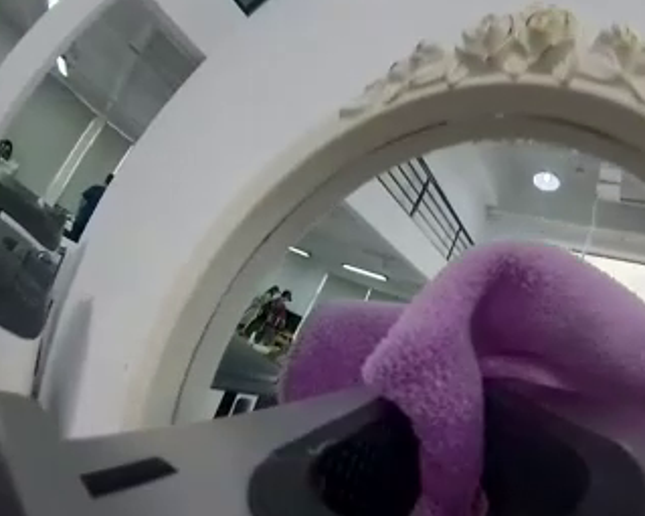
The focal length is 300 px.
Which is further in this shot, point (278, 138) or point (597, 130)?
point (278, 138)

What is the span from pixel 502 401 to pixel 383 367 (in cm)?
3.8

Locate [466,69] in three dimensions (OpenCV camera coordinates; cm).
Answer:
(10.2, -15.0, 19.6)

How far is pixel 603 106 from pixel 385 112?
176mm

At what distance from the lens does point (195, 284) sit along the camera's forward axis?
0.317 meters

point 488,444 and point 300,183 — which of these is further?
point 300,183

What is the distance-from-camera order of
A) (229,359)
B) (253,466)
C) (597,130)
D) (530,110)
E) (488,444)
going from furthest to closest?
(229,359) > (530,110) > (597,130) > (488,444) > (253,466)

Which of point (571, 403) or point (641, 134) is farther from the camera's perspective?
point (641, 134)

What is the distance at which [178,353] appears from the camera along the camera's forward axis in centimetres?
31.9

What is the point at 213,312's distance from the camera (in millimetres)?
333

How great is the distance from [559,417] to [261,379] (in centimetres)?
101.5

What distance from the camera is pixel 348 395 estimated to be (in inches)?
3.62

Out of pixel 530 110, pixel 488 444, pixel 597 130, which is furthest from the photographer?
pixel 530 110

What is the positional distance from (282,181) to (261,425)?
249 mm

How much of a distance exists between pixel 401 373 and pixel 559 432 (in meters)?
0.047

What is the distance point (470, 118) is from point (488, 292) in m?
0.199

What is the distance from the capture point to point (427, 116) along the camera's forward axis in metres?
0.237

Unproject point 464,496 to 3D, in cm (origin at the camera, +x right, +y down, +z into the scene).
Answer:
(4.1, 8.5, 8.6)

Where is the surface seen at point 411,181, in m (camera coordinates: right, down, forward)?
(1.147, -1.039, 3.946)

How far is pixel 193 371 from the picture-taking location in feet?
1.080

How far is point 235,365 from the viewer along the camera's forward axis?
37.14 inches

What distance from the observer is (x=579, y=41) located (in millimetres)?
126

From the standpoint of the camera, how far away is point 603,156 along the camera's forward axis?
14.6 centimetres
